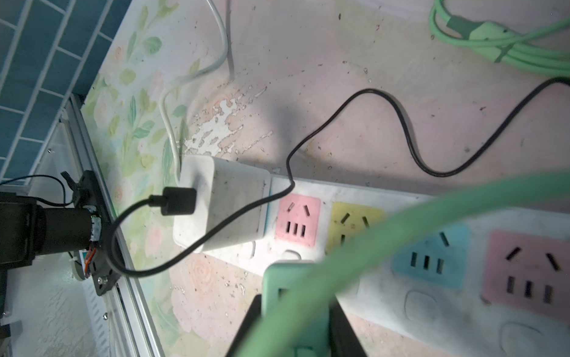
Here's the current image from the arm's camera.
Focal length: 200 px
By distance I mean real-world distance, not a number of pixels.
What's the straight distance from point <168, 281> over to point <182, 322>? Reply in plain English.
Best guess: 49 mm.
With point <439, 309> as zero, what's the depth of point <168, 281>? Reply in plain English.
Point <168, 281> is 153 mm farther back.
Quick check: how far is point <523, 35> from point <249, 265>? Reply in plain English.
roughly 238 mm
